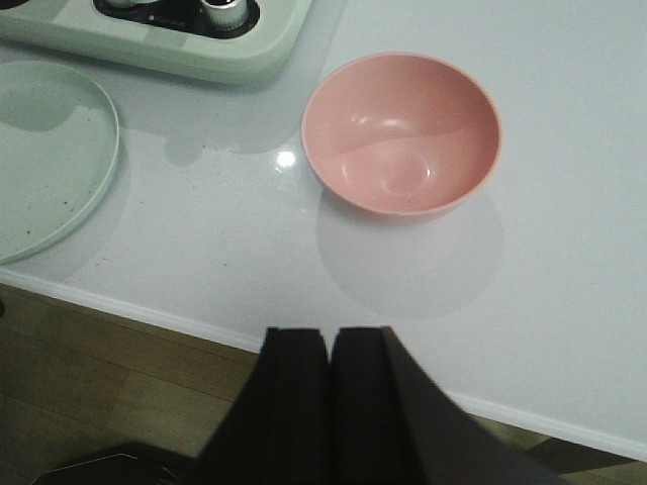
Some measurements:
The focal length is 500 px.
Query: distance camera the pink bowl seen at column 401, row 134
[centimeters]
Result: 38.7
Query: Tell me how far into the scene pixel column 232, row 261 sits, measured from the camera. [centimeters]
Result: 35.9
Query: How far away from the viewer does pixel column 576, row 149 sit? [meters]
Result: 0.392
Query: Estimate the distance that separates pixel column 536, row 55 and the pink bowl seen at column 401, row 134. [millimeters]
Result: 154
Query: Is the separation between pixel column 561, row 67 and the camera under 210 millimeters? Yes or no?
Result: No.
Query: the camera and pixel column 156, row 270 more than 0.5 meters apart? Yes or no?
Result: No.
